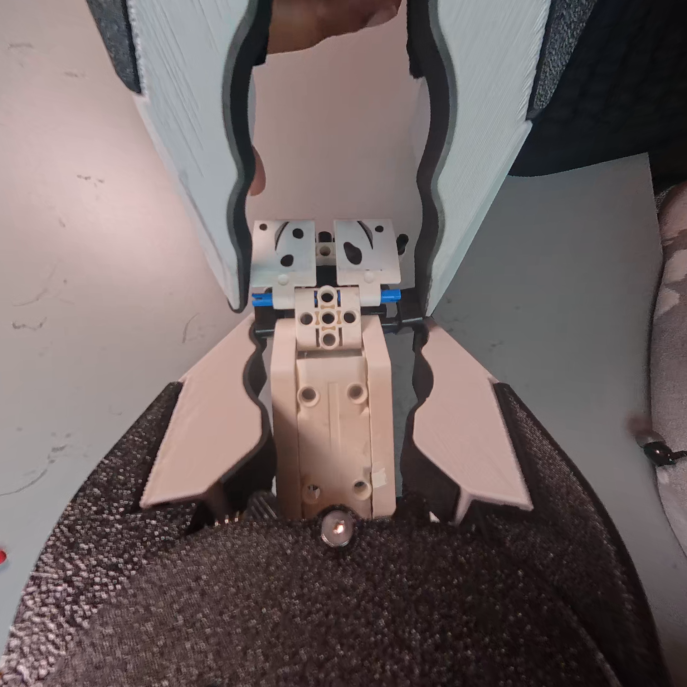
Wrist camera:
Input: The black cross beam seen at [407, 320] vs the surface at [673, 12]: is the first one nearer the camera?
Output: yep
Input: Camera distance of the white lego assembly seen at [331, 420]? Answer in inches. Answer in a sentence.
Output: The range from the camera to the white lego assembly seen at [331, 420] is 4.0 inches.
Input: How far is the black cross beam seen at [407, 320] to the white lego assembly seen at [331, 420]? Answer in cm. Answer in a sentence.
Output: From the black cross beam seen at [407, 320] to the white lego assembly seen at [331, 420] it is 5.0 centimetres.
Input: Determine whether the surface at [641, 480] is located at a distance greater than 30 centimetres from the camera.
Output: nope
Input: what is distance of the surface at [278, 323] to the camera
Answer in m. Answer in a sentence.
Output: The estimated depth of the surface at [278, 323] from the camera is 0.112 metres.
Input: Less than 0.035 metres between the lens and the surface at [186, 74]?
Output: nope
